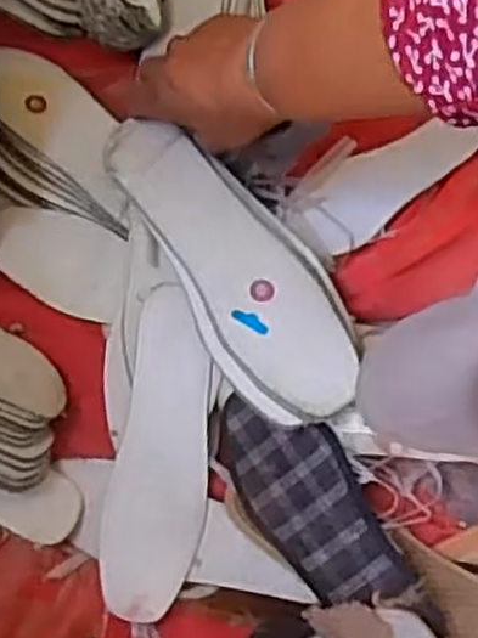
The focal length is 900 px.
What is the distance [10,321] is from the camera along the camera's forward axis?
0.64 m

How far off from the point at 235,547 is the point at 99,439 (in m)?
0.12

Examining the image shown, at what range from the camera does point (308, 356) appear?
22.46 inches

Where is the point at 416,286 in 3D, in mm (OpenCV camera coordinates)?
(126, -23, 647)

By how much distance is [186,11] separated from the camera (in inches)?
27.43

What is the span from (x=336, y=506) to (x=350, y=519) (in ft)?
0.04

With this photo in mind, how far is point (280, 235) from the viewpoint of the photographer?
23.78 inches

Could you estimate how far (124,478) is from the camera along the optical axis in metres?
0.59

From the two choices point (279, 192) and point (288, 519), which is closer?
point (288, 519)

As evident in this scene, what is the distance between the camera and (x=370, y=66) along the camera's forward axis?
44.5 cm

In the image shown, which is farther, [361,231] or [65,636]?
[361,231]

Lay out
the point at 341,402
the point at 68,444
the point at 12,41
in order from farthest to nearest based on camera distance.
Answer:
1. the point at 12,41
2. the point at 68,444
3. the point at 341,402

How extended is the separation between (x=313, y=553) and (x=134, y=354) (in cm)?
17.9

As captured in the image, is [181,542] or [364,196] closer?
[181,542]

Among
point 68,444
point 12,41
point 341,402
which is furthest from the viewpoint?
point 12,41

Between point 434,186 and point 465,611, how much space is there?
11.65 inches

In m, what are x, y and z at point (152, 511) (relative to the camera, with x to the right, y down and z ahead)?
(-0.058, 0.128, 0.593)

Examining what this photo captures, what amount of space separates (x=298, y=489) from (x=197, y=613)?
4.21 inches

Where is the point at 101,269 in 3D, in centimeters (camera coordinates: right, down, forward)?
(-10.0, -3.6, 64.8)

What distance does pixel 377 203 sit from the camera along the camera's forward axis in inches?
26.15

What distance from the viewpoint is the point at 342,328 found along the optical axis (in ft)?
1.89

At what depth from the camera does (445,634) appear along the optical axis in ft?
1.87
